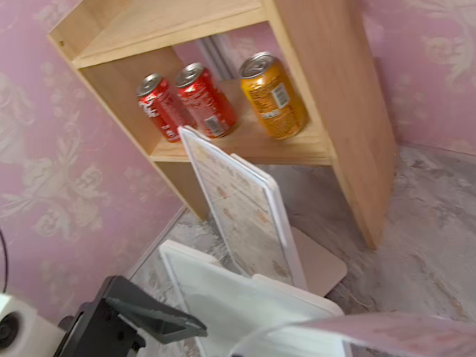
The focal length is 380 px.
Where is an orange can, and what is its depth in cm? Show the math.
Pixel: (270, 92)
Edges: (251, 57), (294, 134)
Apparent span = sqrt((294 - 251)^2 + (134 - 57)^2) = 88 px
Physical span: about 12.1 cm
Distance = focal length * physical span / apparent span = 380 * 12.1 / 88 = 52.2 cm
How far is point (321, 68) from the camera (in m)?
0.455
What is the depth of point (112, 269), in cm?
93.5
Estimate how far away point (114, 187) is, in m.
0.890
